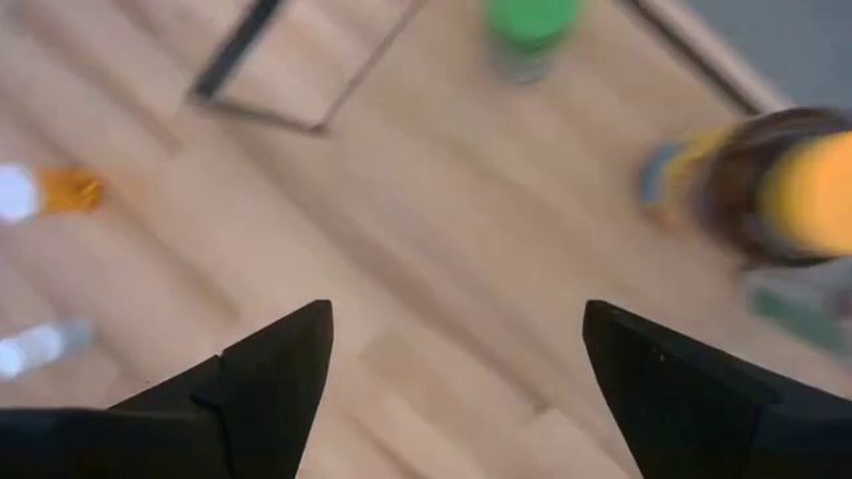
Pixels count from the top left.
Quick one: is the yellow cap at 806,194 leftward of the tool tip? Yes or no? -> No.
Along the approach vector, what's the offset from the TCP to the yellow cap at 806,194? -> Around 0.058 m.
